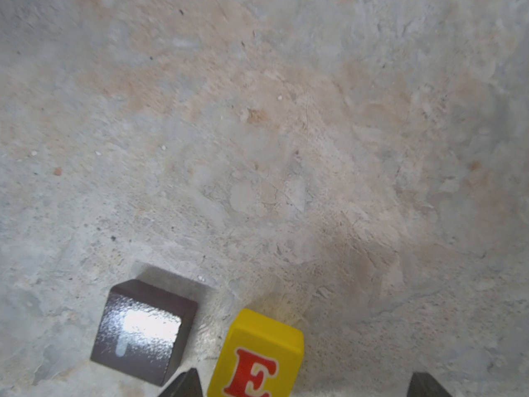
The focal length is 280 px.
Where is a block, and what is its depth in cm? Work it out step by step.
Location: (258, 363)
Edges: (221, 351), (294, 381)
Span in pixels = sqrt((294 - 221)^2 + (381 - 351)^2) = 79 px
Physical span: about 2.9 cm
Distance from the camera = focal length * physical span / span in pixels = 280 * 2.9 / 79 = 10.3 cm
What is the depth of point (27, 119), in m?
0.122
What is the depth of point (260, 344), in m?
0.104
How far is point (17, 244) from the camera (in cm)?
12.4
